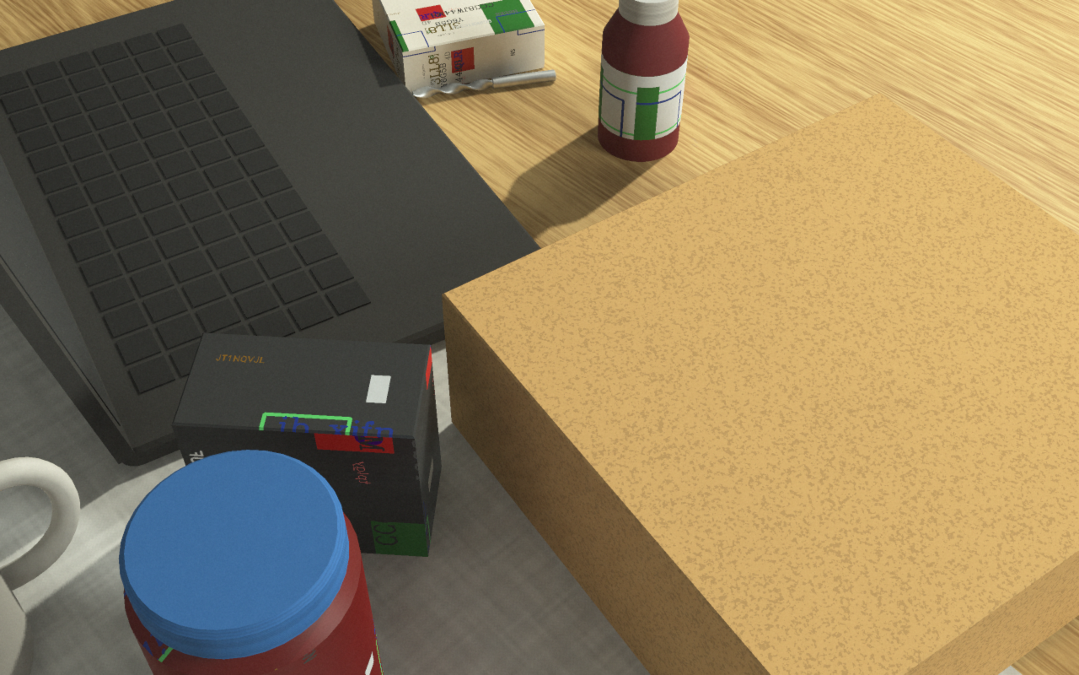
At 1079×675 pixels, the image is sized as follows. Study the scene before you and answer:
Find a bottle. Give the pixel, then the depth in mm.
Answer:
(642,79), 634 mm

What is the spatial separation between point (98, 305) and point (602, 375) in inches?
10.27

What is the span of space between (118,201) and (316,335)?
143mm

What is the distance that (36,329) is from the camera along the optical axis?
45.5 cm

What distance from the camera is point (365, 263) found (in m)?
0.600

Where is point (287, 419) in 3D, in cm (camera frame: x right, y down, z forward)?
(-9.1, 3.0, 44.9)

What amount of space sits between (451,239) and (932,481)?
0.274 meters

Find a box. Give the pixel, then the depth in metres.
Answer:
(326, 423), 0.448 metres

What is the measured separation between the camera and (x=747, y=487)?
427 mm

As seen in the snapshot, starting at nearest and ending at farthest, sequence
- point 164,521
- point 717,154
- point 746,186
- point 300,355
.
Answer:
point 164,521 < point 300,355 < point 746,186 < point 717,154

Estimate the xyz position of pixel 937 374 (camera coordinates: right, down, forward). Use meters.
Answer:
(0.148, 0.014, 0.462)

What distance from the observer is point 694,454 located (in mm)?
436

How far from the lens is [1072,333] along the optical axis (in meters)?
0.476

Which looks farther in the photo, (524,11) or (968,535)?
(524,11)

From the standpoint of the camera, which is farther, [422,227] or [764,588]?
[422,227]

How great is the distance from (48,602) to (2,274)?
138 millimetres

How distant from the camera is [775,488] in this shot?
16.79 inches

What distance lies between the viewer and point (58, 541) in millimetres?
472

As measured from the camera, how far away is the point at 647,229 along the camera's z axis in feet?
1.687
